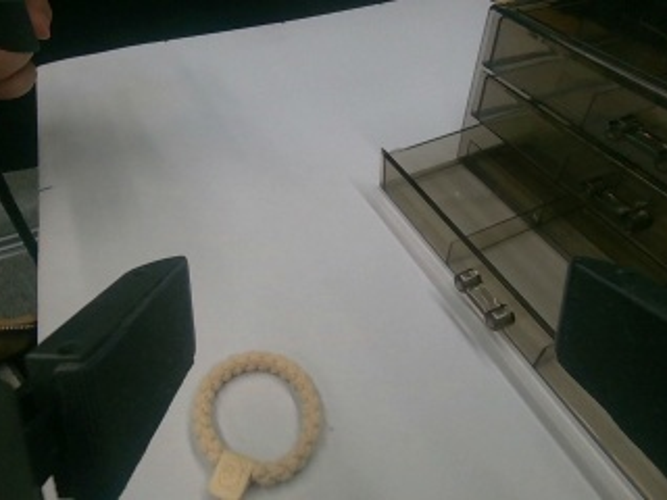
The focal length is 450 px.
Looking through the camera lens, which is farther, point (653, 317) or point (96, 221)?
point (96, 221)

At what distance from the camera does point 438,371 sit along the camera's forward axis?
213mm

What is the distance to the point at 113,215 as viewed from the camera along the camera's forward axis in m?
0.286

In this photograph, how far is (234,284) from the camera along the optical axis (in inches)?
9.78

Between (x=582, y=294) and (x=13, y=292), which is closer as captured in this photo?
(x=582, y=294)

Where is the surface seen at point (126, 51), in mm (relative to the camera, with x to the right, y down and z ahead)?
(-210, -202, 454)

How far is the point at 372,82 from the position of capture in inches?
16.17

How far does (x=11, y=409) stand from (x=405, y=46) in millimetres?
483

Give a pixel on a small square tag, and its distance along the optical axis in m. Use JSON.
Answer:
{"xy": [230, 476], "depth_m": 0.173}

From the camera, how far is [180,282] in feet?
0.293

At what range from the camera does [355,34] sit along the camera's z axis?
19.18 inches

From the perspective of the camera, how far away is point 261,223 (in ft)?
0.925

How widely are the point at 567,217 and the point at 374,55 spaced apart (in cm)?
28.3

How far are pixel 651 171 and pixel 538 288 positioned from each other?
0.253 feet

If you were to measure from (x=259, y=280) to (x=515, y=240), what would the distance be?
5.91 inches

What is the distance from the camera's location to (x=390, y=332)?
0.748 ft

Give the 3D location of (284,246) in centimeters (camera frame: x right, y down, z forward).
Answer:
(-2.9, -0.2, 26.8)

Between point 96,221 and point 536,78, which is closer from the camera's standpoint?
point 536,78
